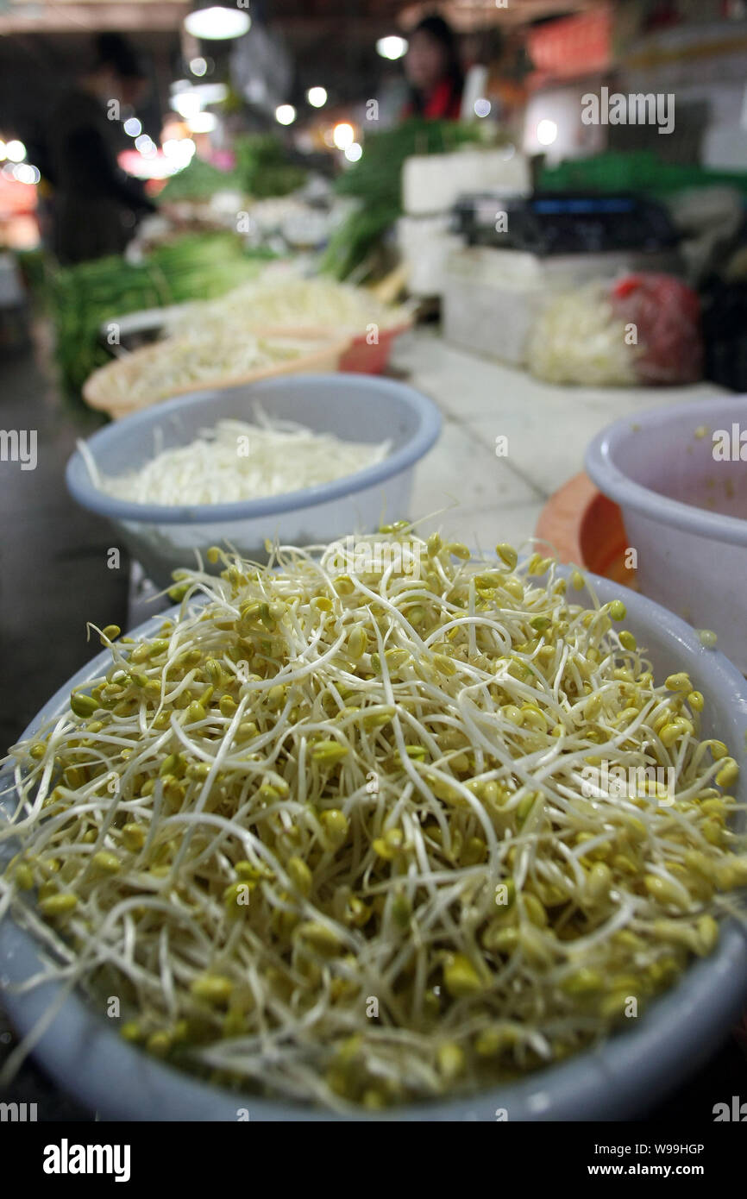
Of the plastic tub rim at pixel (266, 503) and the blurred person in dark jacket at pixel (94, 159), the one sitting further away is the blurred person in dark jacket.
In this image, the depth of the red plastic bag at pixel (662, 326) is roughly 1.46 meters.
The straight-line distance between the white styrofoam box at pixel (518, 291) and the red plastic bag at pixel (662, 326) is 0.32 meters.
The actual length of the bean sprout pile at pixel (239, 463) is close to 0.36 meters.
